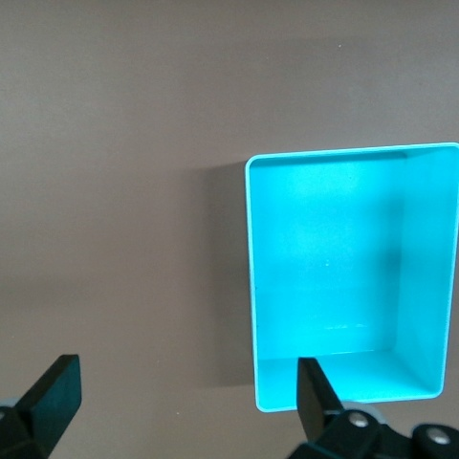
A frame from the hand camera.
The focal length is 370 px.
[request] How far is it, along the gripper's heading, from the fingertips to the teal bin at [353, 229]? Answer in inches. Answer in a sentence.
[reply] The remaining forward travel before the fingers are even with the teal bin at [353, 229] is 14.1 inches.
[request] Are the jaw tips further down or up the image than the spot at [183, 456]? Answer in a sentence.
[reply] The jaw tips are further up in the image.
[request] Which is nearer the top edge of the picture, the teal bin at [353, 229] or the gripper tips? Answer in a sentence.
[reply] The teal bin at [353, 229] is nearer the top of the picture than the gripper tips.
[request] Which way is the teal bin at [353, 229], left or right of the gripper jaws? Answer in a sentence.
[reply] To reach the teal bin at [353, 229], the hand has to go right.
